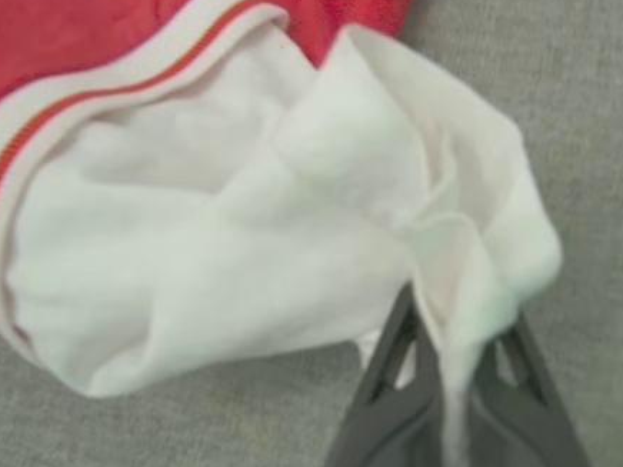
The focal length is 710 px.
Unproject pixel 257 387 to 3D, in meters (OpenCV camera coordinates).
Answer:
(-0.011, 0.032, 0.151)

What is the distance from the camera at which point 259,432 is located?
148 mm

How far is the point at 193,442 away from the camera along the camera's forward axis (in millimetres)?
152

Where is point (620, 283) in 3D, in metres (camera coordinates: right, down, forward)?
(0.062, 0.010, 0.132)

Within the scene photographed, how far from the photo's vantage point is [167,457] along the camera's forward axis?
0.15m

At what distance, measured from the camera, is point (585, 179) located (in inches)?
5.58

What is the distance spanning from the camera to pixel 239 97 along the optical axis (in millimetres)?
150

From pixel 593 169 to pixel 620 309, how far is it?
0.03 meters

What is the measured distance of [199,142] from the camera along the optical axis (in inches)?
5.55

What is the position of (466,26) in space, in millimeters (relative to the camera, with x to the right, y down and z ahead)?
(37, -49, 164)

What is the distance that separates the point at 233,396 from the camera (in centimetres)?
15.2

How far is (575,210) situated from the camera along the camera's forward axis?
140mm

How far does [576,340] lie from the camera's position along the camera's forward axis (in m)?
0.13
